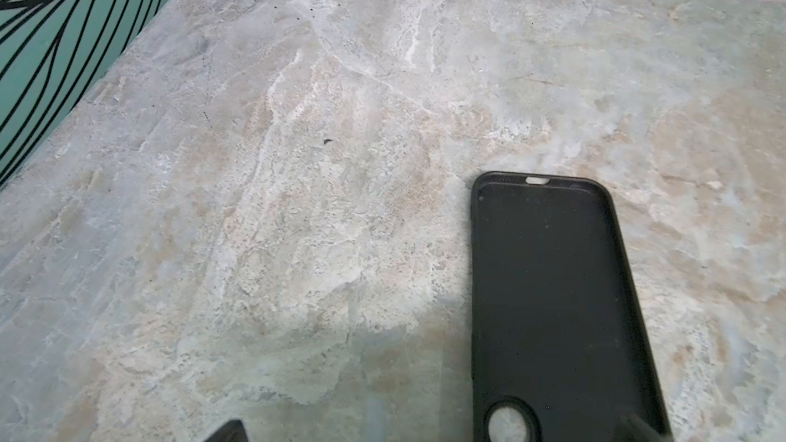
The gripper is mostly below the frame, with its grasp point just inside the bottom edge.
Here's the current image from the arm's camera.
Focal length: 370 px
- If you want to line up with the empty black case @ 549,328, is it a left or a right move?
- Confirmed: right.
- Would the empty black case @ 549,328 remain out ahead of the end effector after it moves 30 mm forward? Write 1 for yes and 0 for no.
- 1
